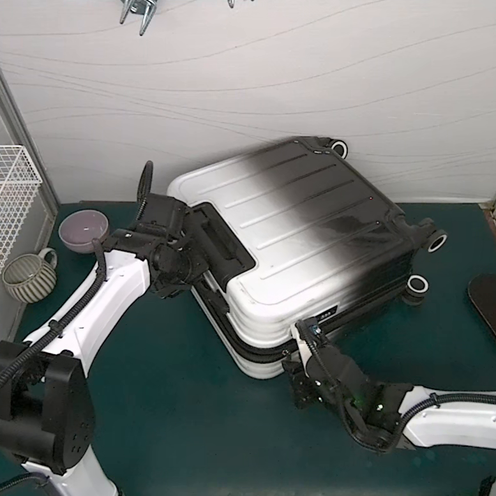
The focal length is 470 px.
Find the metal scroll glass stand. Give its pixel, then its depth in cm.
(493, 300), 106.7 cm
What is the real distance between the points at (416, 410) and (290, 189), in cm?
50.3
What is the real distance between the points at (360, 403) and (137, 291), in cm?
34.6
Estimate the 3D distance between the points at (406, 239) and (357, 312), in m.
0.17
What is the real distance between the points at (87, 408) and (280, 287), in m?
0.38
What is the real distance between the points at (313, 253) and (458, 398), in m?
0.35
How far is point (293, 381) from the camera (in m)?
0.76
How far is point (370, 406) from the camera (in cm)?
67.5
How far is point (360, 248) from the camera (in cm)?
84.7
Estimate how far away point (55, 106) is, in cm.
104.2
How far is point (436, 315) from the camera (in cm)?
102.5
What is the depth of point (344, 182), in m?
0.96
